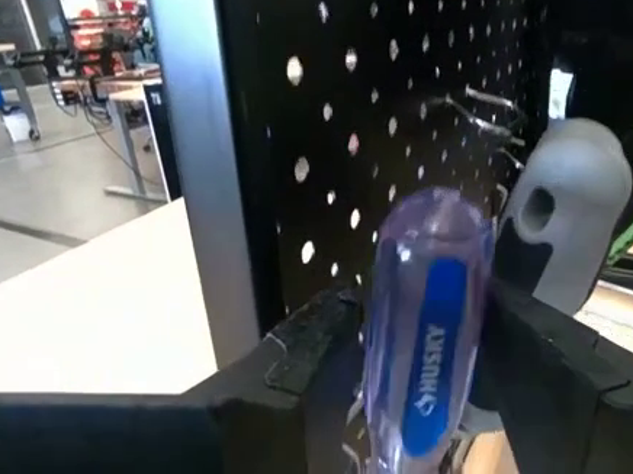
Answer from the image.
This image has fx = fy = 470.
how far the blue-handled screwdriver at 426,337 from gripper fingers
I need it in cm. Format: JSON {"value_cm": 1.2}
